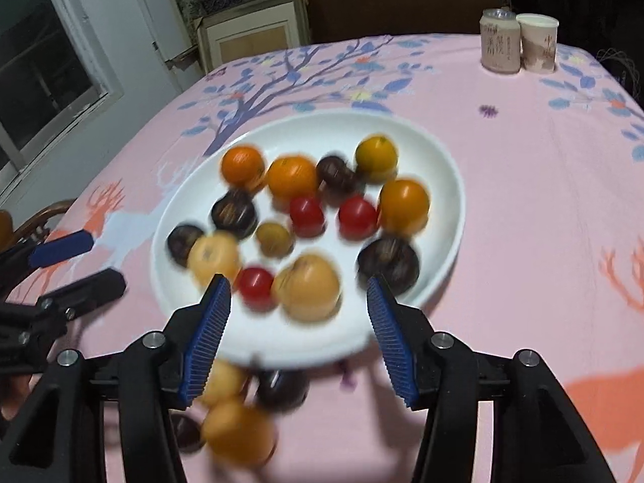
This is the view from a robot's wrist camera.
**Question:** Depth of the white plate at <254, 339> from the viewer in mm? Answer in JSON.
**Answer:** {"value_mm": 191}

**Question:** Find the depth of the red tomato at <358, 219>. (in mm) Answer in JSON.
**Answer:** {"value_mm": 218}

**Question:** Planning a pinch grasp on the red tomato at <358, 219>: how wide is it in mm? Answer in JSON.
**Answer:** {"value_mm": 29}

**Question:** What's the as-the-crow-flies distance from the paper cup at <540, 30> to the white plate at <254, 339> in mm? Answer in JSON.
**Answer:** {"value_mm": 513}

